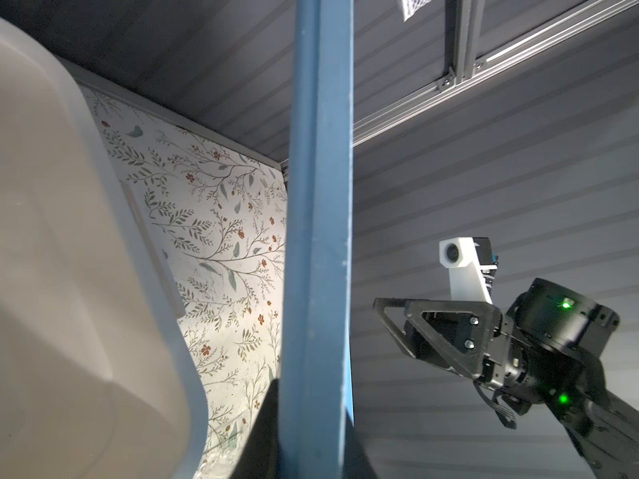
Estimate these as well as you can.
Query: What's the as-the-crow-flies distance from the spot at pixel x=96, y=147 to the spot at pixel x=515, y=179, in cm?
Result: 66.3 centimeters.
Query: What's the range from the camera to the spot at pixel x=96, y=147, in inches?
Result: 5.5 inches.
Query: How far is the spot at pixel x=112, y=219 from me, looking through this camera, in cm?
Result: 13.9 centimeters.
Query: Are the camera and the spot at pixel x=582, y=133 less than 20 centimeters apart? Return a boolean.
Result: False
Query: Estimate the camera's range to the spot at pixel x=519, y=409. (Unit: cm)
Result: 29.4 centimeters.
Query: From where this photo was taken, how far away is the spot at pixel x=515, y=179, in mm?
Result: 560 millimeters.
